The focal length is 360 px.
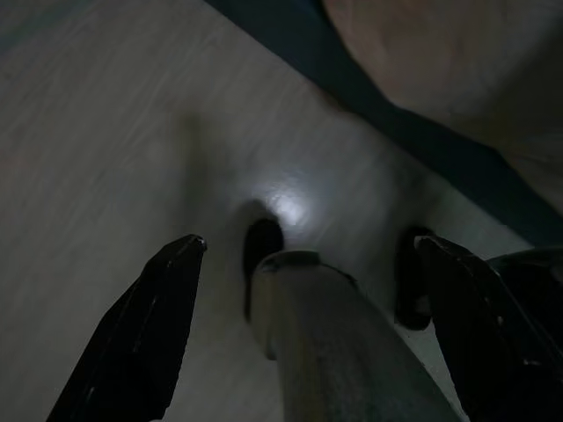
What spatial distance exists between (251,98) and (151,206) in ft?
0.82

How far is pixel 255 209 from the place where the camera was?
63.3 cm

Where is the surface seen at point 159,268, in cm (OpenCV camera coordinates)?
(-2.9, 1.4, 8.4)

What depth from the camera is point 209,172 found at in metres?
0.62

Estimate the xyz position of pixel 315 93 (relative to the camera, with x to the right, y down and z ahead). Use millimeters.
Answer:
(53, -200, 614)

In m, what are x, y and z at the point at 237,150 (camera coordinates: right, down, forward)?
(-0.080, -0.103, 0.622)

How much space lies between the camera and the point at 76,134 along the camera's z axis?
59.2 cm

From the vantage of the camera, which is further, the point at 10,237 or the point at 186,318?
the point at 10,237

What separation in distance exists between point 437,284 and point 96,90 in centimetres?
64.0

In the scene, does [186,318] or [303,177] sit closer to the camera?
[186,318]

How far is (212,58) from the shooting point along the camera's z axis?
0.60m

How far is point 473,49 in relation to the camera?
30.1 cm

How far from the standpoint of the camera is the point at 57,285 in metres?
0.61

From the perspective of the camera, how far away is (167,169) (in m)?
0.61

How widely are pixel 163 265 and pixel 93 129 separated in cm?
60.3

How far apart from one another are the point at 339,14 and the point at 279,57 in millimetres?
222

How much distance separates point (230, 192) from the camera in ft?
2.06

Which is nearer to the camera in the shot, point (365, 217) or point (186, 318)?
point (186, 318)

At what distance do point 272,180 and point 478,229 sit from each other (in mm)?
404

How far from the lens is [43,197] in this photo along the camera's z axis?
0.59 meters

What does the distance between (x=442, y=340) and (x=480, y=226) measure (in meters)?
0.68
